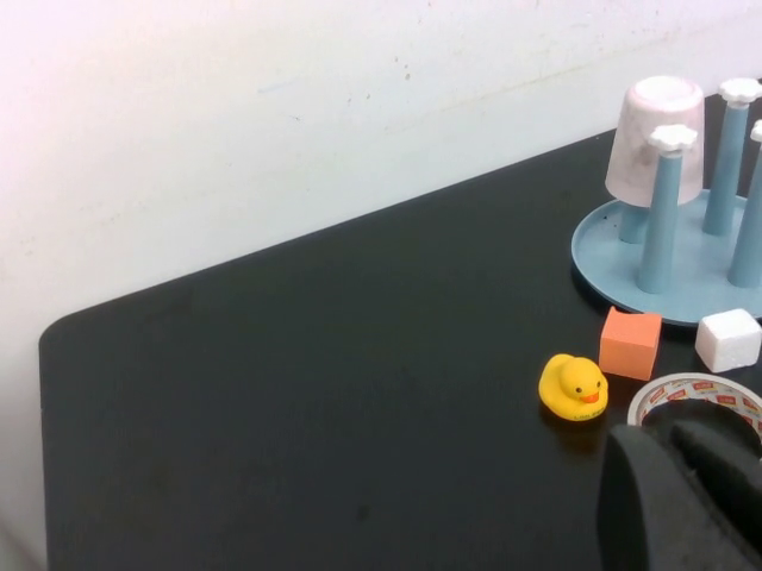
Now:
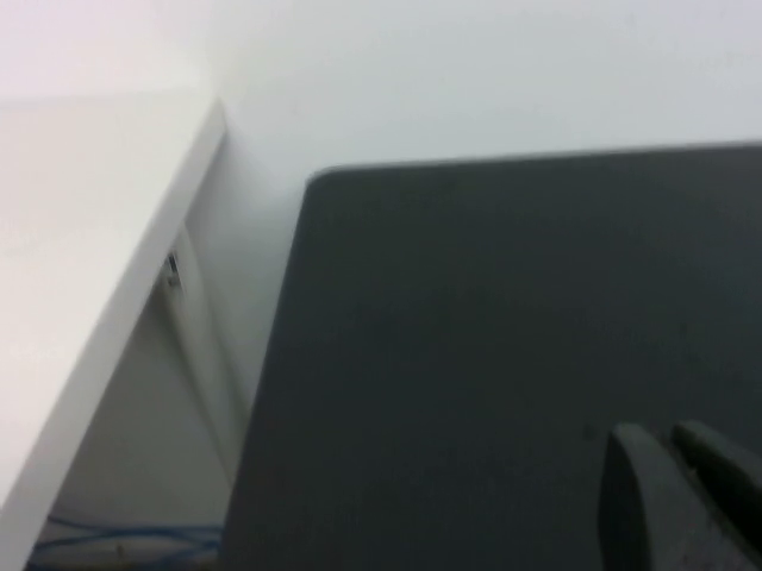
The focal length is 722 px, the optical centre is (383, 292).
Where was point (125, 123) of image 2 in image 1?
out of view
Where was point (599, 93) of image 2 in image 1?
[291, 182]
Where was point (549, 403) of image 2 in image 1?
[326, 494]
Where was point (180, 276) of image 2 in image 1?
out of view
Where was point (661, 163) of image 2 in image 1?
[361, 227]
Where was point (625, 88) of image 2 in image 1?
[312, 173]
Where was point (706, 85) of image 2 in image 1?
[376, 154]
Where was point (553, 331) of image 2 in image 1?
[312, 421]
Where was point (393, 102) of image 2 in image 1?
[102, 239]
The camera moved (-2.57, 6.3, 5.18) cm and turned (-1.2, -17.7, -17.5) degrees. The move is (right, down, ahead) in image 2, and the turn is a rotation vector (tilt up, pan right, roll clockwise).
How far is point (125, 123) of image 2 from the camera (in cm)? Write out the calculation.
Same point in image 1: out of view, so can't triangulate
Depth by eye: about 62.2 cm
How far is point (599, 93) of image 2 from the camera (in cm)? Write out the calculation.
Same point in image 1: (291, 182)
Lens distortion: small
With the camera's turn undone = (291, 182) rotated by (1.2, 17.7, 17.5) degrees = (553, 176)
Disparity in y = 176 - 93 = 83 px
Pixels from centre = 176 - 292 = -116 px
Depth = (focal length * move down - pixels from centre * move ahead) / disparity = (722 * 6.3 - (-116) * 5.18) / 83 = (4548.6 - (-600.88)) / 83 = 5149.48 / 83 = 62.0 cm
